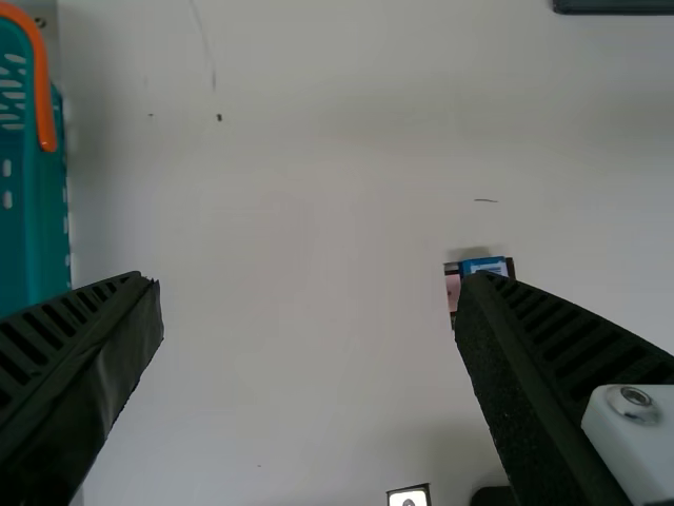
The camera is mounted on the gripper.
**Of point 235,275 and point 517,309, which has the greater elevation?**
Point 517,309

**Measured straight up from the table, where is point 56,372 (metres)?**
0.273 meters

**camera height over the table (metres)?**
0.358 meters

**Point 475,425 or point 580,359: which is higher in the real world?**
Point 580,359

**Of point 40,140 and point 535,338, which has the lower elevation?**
Point 40,140

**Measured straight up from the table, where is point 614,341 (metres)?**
0.284 meters

